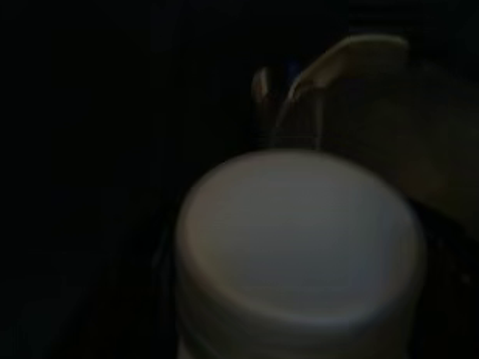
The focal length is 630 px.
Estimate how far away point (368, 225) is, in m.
0.089
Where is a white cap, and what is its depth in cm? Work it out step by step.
Position in the image: (303, 251)
Edge pixels: (179, 279), (420, 279)
Span in pixels = 420 - 179 = 241 px
Actual span ~ 3.2 cm
Depth = focal length * actual span / span in pixels = 630 * 3.2 / 241 = 8.4 cm
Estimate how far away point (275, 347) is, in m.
0.080
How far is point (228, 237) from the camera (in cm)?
8.7
